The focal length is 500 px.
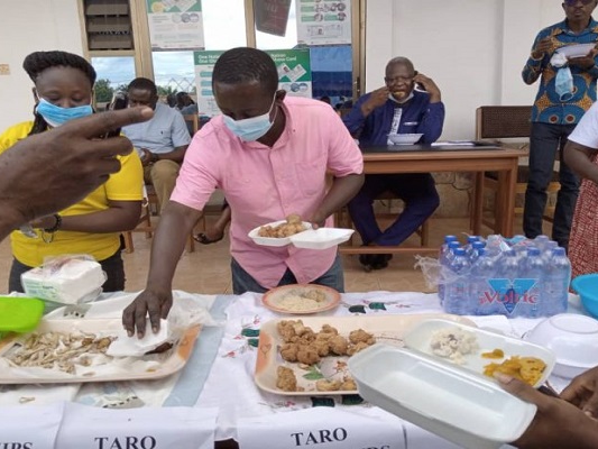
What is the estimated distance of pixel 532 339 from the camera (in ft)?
3.97

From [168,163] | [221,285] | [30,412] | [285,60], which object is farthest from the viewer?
[285,60]

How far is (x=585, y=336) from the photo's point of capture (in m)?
1.14

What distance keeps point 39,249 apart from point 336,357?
123 centimetres

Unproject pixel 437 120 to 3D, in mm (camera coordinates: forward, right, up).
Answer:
(4001, 1107, 832)

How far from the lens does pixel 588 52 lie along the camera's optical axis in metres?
3.32

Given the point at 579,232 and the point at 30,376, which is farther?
the point at 579,232

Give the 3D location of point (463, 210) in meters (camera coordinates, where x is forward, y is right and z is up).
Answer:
(5.42, 1.79, 0.15)

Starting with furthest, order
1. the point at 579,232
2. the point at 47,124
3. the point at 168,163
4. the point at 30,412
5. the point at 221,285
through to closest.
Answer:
the point at 168,163 → the point at 221,285 → the point at 579,232 → the point at 47,124 → the point at 30,412

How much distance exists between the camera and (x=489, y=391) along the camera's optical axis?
82 centimetres

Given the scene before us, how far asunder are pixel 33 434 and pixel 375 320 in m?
0.85

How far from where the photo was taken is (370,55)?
4959mm

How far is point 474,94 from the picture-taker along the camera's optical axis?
16.7ft

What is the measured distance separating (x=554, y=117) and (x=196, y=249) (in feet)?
10.1

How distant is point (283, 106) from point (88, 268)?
0.83 metres

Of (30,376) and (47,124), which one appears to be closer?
(30,376)

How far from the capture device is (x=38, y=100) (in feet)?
5.63

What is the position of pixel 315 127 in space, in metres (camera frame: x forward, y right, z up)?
(1.77, 0.06, 0.34)

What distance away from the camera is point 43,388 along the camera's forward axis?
1145mm

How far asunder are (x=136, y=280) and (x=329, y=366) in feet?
9.25

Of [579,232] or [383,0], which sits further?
[383,0]

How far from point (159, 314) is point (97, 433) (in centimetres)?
35

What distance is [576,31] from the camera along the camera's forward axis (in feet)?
11.0
